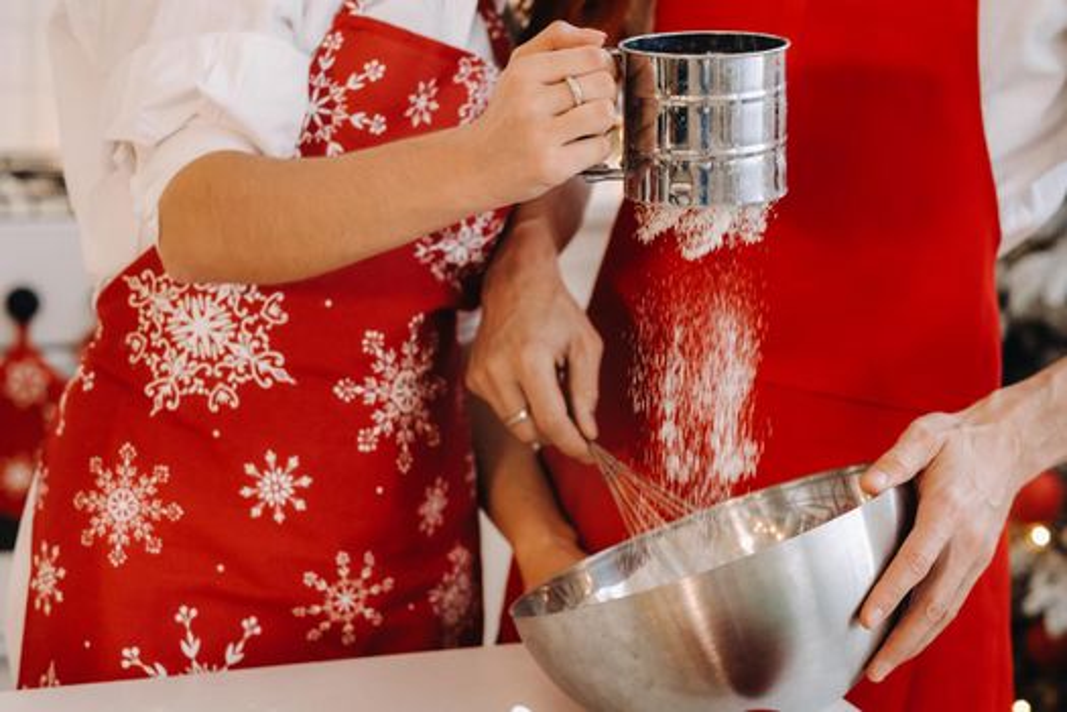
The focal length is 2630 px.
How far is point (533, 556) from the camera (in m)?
1.810
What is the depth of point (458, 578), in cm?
183.8
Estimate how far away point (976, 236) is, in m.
1.675
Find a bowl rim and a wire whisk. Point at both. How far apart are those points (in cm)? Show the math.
Bowl rim: pixel (679, 521), depth ≈ 164.0 cm
Wire whisk: pixel (639, 495), depth ≈ 177.8 cm
Offset across the image ≈ 2.2 cm
Depth offset = 177.8 − 164.0 = 13.8 cm
Total distance = √(offset across the image² + depth offset²) = √(2.2² + 13.8²) = 14.0 cm
